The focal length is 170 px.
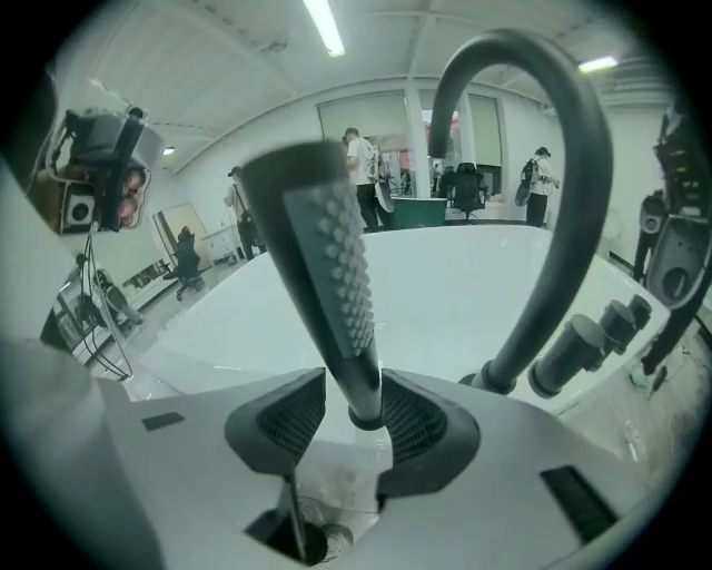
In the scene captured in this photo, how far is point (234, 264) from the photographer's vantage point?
3.33 metres

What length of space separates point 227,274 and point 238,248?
28.09 inches

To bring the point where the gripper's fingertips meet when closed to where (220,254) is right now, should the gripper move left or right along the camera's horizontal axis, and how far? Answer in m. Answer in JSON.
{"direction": "left", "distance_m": 3.184}

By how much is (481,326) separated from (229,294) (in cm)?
114.6

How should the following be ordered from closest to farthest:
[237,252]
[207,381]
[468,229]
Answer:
[207,381]
[468,229]
[237,252]

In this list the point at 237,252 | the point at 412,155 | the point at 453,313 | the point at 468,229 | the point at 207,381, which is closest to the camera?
the point at 207,381

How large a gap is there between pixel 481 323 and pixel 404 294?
457mm

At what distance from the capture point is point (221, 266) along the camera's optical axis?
11.285 ft

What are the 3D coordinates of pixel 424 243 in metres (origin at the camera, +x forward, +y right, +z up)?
(0.655, 0.300, 0.186)

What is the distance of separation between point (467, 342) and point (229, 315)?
1024mm

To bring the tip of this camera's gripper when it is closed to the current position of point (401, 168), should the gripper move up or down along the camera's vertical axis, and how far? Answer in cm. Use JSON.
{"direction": "up", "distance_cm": 235.4}

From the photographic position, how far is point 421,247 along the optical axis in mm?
659

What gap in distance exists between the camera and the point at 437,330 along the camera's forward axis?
753 mm

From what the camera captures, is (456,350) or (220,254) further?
(220,254)

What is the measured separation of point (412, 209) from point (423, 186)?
2.794ft

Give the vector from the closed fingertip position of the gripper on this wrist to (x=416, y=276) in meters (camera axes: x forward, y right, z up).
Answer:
(0.596, 0.287, 0.102)

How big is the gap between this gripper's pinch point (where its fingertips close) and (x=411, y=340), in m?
0.73

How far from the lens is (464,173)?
2.31 m

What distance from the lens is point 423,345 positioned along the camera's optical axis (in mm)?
722

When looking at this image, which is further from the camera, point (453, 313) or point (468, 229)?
point (453, 313)

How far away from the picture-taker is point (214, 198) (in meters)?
3.05

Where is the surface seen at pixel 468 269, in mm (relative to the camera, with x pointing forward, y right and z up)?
(679, 535, 83)

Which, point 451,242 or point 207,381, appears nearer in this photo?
point 207,381

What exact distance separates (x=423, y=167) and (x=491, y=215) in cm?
168.0

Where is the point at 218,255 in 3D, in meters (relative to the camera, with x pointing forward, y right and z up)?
(3.458, -3.279, 0.801)

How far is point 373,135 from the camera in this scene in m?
2.41

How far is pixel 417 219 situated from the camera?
2.50m
